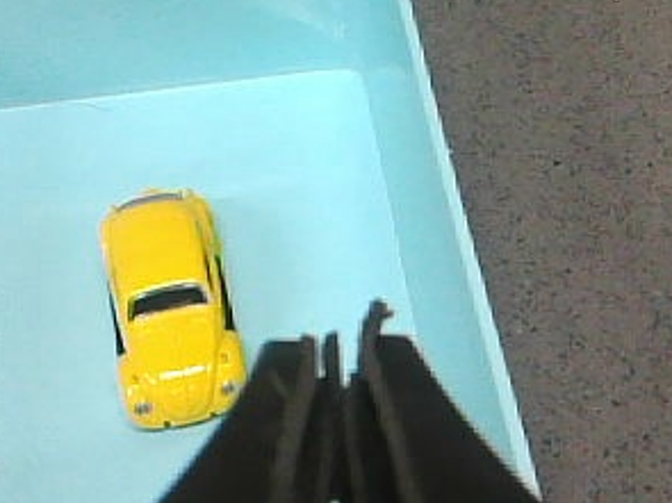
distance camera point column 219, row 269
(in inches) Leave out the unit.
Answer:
17.3
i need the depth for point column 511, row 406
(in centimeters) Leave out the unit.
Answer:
31.6
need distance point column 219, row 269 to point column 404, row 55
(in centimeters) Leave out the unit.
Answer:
11.1
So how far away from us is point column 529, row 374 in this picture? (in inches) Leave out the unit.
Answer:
17.3
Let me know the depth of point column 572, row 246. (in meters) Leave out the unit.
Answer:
0.472
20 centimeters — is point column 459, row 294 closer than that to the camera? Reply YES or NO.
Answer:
NO
